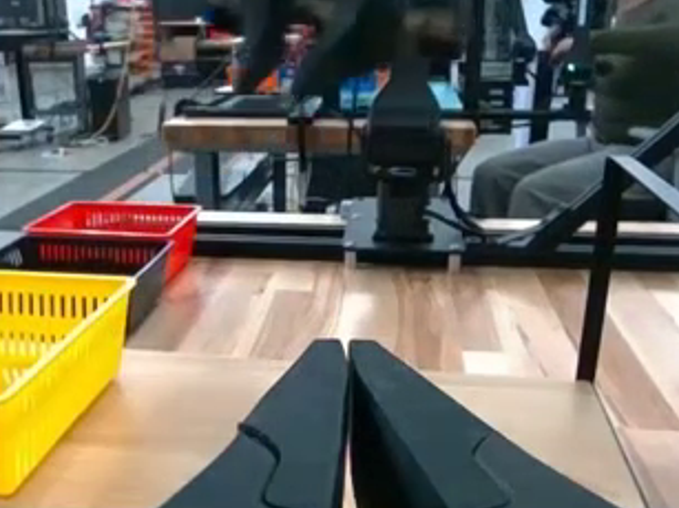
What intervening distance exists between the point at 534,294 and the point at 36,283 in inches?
17.29

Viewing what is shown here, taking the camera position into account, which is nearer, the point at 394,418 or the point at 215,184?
the point at 394,418

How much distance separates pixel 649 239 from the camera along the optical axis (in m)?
0.782

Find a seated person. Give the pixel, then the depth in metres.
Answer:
[640, 49], 1.540 metres

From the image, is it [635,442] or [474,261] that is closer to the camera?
[635,442]

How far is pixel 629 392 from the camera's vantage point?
50.9cm

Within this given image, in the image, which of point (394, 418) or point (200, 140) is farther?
point (200, 140)

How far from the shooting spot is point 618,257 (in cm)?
74.3

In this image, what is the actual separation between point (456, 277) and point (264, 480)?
2.176 ft

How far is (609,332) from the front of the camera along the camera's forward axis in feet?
1.980

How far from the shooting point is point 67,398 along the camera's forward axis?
1.215ft

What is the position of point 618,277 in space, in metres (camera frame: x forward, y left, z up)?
(0.722, -0.272, -0.023)

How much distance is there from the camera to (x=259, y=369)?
1.468 ft

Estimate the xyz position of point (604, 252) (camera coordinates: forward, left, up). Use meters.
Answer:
(0.412, -0.148, 0.001)

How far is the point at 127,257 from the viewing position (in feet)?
2.171

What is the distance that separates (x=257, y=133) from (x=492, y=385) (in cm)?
138.4

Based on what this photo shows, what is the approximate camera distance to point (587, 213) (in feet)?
2.407

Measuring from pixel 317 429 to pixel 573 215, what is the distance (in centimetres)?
70.5
